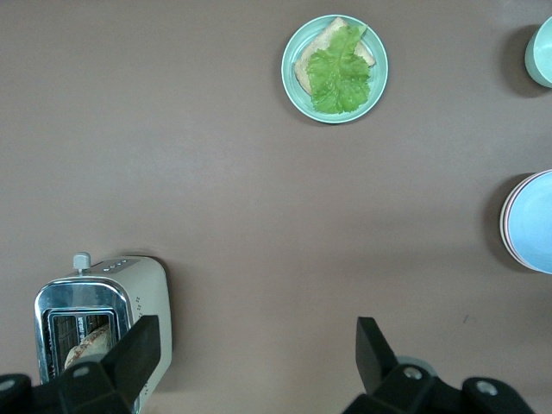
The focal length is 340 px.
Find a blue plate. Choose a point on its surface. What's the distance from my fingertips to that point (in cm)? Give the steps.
Where the fingertips would meet: at (257, 337), depth ≈ 16.4 cm
Blue plate: at (309, 30), depth ≈ 61.7 cm
Forward = object depth - fingertip depth = 61.7 - 16.4 = 45.3 cm
Right of the fingertips ≈ 6.7 cm
Down from the fingertips ≈ -39.7 cm
Straight-line distance = √(forward² + right² + down²) = √(45.3² + 6.7² + (-39.7)²) = 60.6 cm
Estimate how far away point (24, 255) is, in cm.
67.9
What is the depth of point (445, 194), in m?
0.65
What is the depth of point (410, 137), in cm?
64.4
